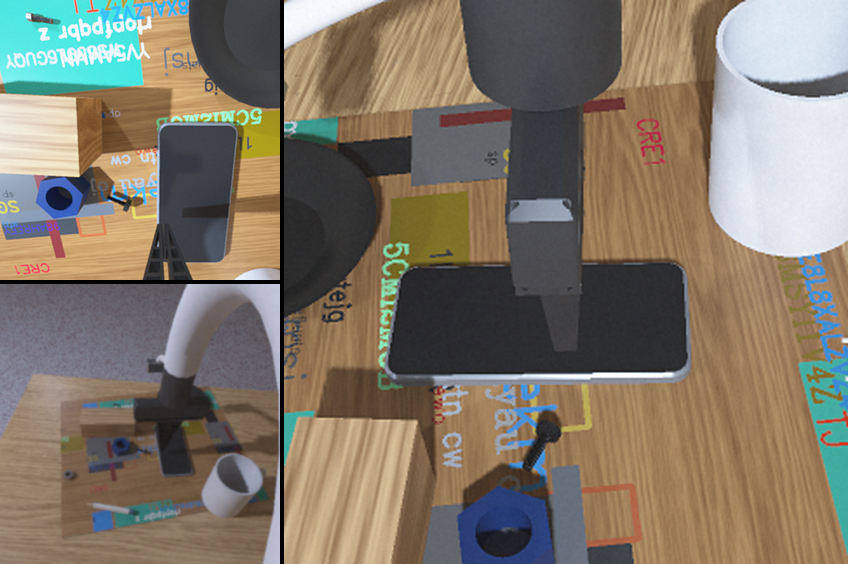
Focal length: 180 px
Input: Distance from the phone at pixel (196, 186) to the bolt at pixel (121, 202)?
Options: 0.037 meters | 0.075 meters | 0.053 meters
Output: 0.075 meters
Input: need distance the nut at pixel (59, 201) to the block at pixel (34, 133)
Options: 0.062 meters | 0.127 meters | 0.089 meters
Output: 0.089 meters
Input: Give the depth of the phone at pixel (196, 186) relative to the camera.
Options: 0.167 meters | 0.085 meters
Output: 0.167 meters
